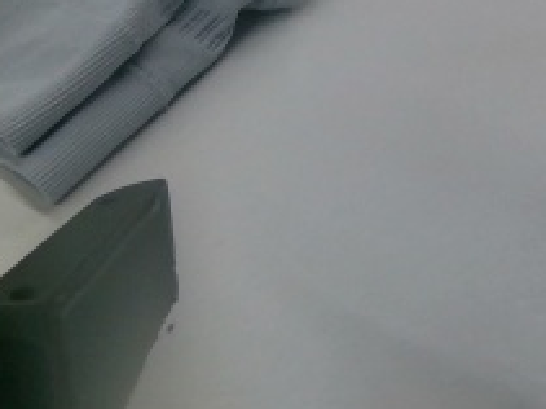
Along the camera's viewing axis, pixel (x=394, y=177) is 18 cm out.
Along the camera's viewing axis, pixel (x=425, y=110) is 20 cm out.
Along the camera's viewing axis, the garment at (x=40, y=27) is 23 cm out.
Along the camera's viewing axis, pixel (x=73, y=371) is 7 cm out.
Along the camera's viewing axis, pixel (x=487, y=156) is 18 cm out.
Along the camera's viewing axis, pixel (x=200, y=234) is 18 cm out.
